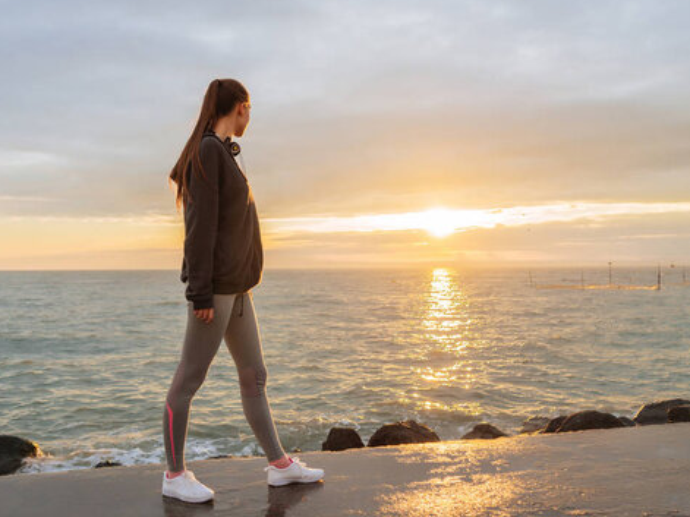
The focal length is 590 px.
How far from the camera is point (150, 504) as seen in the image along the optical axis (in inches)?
125

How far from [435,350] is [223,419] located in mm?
13332

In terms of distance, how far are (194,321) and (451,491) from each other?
169 centimetres

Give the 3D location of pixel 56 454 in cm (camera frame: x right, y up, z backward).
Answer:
(-479, -326, -986)

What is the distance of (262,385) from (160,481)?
892mm

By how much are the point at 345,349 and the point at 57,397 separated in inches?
447

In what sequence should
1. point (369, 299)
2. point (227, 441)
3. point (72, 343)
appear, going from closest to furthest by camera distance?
point (227, 441)
point (72, 343)
point (369, 299)

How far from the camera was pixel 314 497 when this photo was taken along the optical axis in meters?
3.23

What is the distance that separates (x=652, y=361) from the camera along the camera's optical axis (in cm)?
2060

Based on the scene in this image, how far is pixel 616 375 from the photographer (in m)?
17.6

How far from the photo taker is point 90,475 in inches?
144

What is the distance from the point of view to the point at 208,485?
3.49 m

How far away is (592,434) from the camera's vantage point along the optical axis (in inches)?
172

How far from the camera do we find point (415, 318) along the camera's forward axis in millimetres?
42000

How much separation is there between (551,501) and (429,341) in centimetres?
2435

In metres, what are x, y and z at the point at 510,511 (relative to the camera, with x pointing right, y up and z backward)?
(0.83, -1.27, -2.93)

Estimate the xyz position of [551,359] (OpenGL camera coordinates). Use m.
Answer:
(7.34, -3.60, -20.91)

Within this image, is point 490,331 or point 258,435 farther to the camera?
point 490,331

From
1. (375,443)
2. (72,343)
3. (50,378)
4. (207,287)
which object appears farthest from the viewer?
(72,343)

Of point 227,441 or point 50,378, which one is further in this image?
point 50,378

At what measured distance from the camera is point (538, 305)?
56.7 metres

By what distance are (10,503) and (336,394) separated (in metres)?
11.7

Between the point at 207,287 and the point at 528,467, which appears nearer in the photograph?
the point at 207,287
